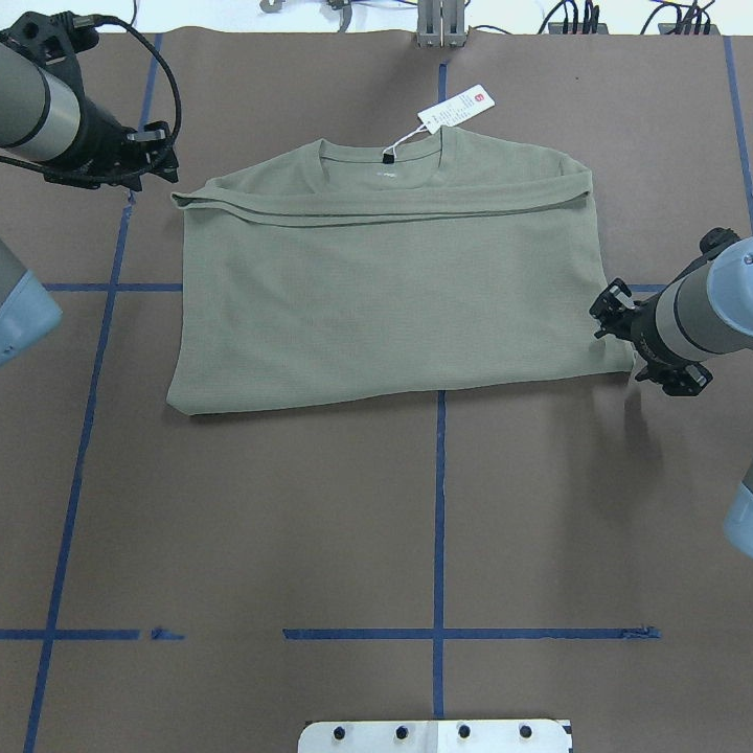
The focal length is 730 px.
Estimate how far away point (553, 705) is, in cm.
73.4
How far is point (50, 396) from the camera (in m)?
0.845
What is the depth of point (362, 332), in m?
0.866
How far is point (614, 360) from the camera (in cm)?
84.0
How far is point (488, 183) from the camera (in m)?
0.946
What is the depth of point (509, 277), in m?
0.897
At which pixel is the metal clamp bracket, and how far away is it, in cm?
(344, 7), 119.2 cm
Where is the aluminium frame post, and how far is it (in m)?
(439, 23), 0.991 m
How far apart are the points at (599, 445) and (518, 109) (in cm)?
47.8
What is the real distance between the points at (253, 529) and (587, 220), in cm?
54.2
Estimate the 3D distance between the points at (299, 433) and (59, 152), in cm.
36.6
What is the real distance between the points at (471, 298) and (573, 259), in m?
0.134
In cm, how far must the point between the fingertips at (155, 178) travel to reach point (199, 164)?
15.3
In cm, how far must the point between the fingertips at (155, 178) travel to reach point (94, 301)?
18.2
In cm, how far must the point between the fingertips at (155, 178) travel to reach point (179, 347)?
19.3
